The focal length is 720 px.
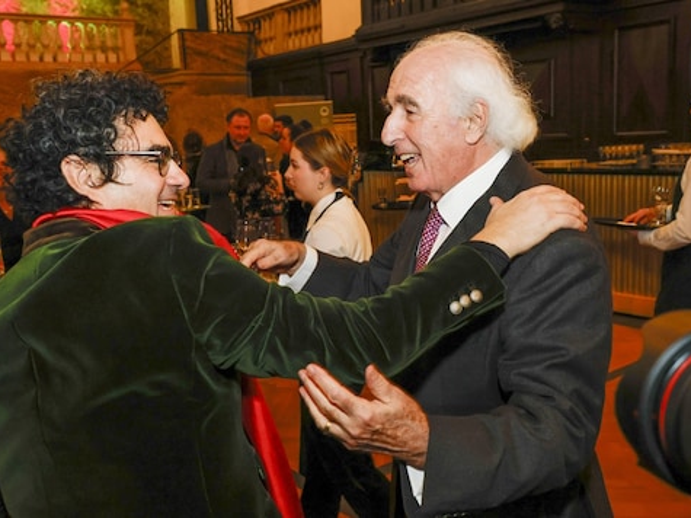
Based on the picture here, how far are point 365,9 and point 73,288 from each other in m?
9.16

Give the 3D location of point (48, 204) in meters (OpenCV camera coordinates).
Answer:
(-0.58, -0.11, 1.40)

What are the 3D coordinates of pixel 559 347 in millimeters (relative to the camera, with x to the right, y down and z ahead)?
(376, 155, 1280)

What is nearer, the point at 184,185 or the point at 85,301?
the point at 85,301

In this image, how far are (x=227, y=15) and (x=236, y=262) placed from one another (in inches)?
563

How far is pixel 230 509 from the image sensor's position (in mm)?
1284

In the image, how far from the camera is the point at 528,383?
1274 mm

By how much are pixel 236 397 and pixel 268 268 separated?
2.72 ft

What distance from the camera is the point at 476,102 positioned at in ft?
5.18

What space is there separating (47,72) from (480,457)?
13.7m

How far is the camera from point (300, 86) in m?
12.3

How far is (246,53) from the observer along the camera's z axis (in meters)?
13.7

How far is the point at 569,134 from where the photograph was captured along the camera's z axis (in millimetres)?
7739

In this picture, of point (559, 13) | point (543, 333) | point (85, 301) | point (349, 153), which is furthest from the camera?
point (559, 13)

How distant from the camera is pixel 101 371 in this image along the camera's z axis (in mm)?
1128

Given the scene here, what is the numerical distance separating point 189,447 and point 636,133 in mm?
6770

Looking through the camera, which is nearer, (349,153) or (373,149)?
(349,153)

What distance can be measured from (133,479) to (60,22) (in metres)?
14.4

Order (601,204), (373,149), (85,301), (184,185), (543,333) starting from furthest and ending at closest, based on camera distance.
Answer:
1. (373,149)
2. (601,204)
3. (184,185)
4. (543,333)
5. (85,301)

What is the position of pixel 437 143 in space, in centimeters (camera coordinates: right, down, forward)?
(20, -26, 161)

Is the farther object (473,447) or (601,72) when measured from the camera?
(601,72)

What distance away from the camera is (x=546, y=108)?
7.93 metres

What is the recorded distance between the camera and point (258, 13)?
1352 centimetres
